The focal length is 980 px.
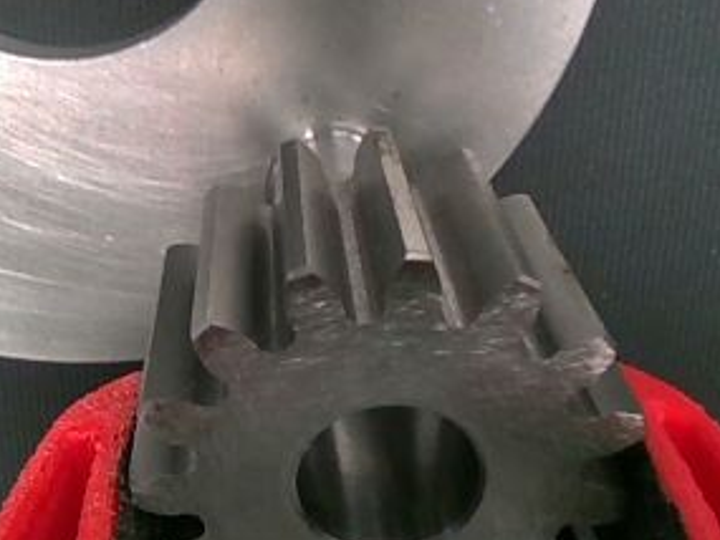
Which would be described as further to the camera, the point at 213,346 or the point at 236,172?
the point at 236,172

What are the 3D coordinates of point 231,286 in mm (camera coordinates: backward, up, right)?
(-78, -1, -10)

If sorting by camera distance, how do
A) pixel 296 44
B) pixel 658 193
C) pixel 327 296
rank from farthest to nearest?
pixel 658 193 → pixel 296 44 → pixel 327 296

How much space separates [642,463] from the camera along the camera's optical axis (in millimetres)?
81

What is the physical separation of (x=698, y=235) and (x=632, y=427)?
6.8 centimetres

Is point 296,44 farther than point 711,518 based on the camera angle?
Yes

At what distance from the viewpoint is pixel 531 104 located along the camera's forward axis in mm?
122

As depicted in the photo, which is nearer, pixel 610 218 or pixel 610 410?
pixel 610 410

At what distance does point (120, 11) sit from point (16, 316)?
0.043 m

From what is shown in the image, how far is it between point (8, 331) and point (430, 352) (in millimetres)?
76

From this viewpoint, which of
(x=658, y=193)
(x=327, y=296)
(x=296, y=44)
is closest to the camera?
(x=327, y=296)

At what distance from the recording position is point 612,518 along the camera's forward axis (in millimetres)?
85

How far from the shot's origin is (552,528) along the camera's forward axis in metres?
0.085

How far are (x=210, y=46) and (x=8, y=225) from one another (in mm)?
36

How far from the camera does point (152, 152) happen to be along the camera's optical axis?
12.1cm

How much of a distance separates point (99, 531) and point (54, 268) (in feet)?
0.201

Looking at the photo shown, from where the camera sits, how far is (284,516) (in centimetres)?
8.2

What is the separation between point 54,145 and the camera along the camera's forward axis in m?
0.119

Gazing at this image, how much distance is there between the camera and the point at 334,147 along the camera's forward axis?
4.76 inches

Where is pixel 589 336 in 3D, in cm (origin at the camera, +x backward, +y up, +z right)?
(-7.7, -0.5, 1.7)

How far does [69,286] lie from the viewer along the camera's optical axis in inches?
5.03

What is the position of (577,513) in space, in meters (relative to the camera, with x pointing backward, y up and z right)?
(-0.085, -0.020, 0.018)
